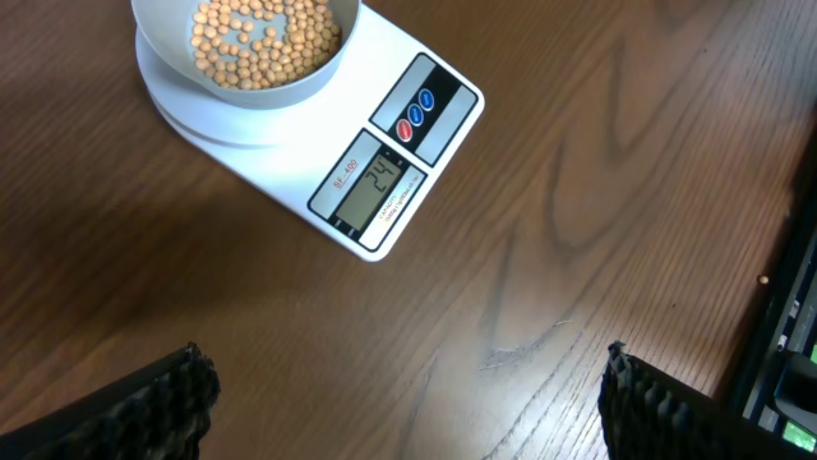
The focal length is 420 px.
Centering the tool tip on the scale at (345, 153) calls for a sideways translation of 4.4 cm left.
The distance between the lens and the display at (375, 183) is 28.1 cm.
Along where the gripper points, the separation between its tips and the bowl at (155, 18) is 17.5 cm.
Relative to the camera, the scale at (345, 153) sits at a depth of 27.8 cm.
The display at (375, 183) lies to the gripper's left.
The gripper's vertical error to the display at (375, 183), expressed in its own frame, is 2.3 cm down.
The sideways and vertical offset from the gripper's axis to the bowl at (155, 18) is 13.7 cm left and 7.7 cm up.
